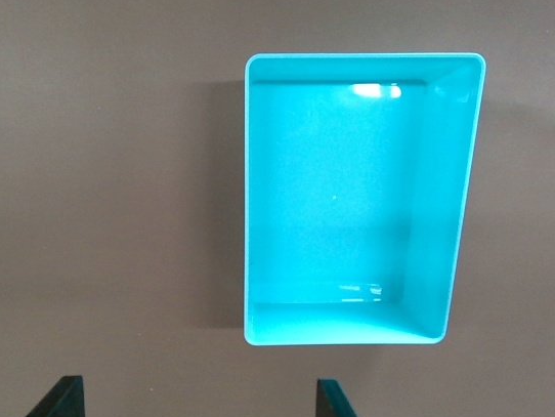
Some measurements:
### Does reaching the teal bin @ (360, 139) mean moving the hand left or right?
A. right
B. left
A

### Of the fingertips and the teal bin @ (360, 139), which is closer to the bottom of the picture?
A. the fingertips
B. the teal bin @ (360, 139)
A

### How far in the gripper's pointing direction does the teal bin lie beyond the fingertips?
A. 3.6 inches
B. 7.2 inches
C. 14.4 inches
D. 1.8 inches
C

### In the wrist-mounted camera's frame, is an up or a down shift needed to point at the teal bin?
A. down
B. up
B

